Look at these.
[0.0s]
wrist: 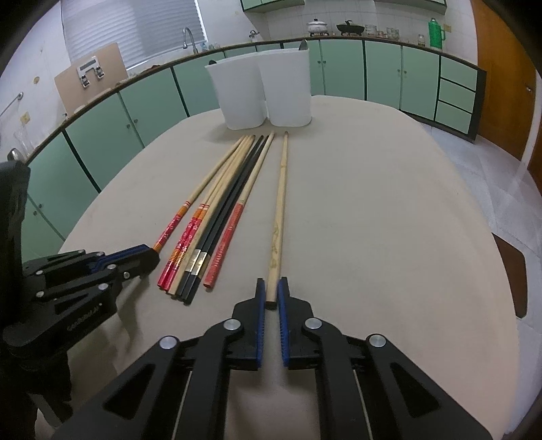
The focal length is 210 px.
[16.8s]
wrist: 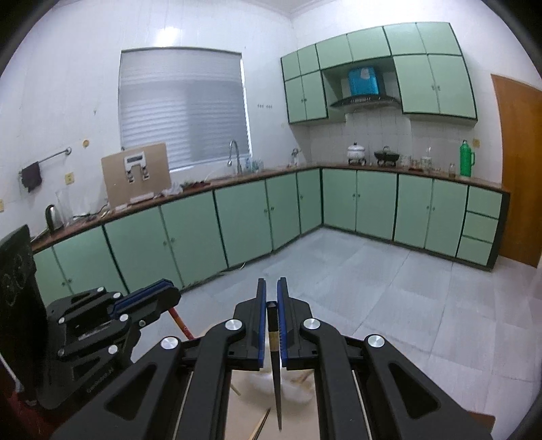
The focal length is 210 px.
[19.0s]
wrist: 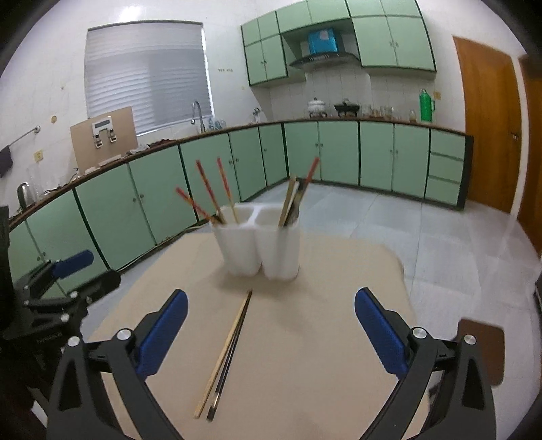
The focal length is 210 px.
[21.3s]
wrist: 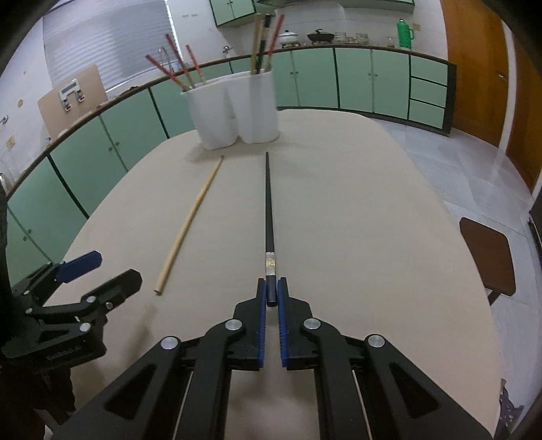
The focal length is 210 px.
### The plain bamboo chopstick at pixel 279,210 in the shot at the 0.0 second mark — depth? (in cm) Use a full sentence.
Looking through the camera, the plain bamboo chopstick at pixel 279,210 in the shot at the 0.0 second mark is about 16.6 centimeters away.

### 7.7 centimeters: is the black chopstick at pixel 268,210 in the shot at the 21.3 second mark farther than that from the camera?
yes

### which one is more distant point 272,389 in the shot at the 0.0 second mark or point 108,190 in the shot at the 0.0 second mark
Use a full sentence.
Of point 272,389 in the shot at the 0.0 second mark and point 108,190 in the shot at the 0.0 second mark, the one with the larger depth is point 108,190 in the shot at the 0.0 second mark.

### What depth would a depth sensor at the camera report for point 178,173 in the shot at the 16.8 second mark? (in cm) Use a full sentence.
Point 178,173 in the shot at the 16.8 second mark has a depth from the camera of 179.0 centimeters.

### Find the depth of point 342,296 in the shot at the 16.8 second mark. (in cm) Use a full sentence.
Point 342,296 in the shot at the 16.8 second mark appears at a camera distance of 134.6 centimeters.

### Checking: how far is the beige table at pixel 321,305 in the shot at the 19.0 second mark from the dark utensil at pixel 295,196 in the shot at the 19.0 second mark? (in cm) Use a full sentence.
In the real scene, the beige table at pixel 321,305 in the shot at the 19.0 second mark and the dark utensil at pixel 295,196 in the shot at the 19.0 second mark are separated by 17.9 centimeters, point to point.

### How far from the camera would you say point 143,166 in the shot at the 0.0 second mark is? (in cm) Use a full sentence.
Along the camera's viewing axis, point 143,166 in the shot at the 0.0 second mark is 30.3 centimeters out.

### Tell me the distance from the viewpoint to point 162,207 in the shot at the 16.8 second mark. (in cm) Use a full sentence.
The distance between the lens and point 162,207 in the shot at the 16.8 second mark is 128.9 centimeters.

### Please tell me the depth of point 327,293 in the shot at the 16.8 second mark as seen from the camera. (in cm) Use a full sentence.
Point 327,293 in the shot at the 16.8 second mark sits 139.4 centimeters from the camera.

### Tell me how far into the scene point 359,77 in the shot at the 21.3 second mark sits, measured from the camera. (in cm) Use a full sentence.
The scene depth at point 359,77 in the shot at the 21.3 second mark is 143.9 centimeters.

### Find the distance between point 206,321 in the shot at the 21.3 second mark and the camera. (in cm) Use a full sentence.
The picture puts point 206,321 in the shot at the 21.3 second mark at a depth of 13.4 centimeters.

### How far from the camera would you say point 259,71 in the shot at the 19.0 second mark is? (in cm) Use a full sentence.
From where the picture was taken, point 259,71 in the shot at the 19.0 second mark is about 213.2 centimeters away.

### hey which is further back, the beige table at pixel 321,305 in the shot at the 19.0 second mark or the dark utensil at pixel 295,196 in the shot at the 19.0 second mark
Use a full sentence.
Between the beige table at pixel 321,305 in the shot at the 19.0 second mark and the dark utensil at pixel 295,196 in the shot at the 19.0 second mark, the greater distance from the camera belongs to the beige table.

